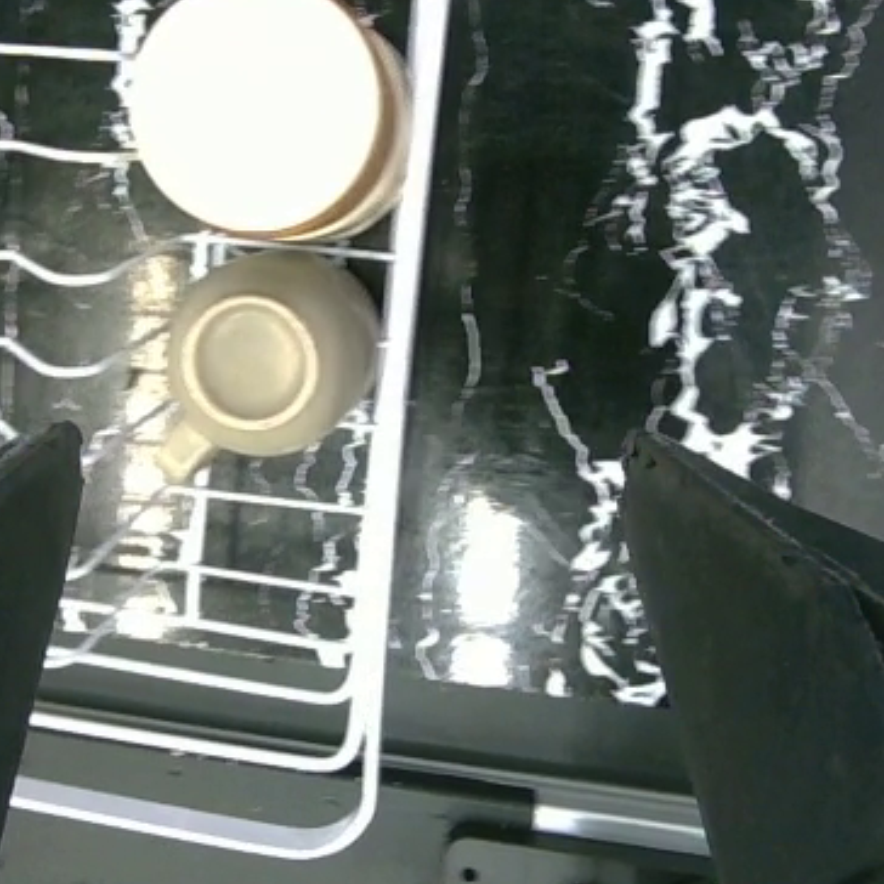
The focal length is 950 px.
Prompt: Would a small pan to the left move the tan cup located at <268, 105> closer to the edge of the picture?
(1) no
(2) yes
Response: 1

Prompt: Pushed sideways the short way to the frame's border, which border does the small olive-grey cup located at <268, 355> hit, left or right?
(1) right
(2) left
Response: 2

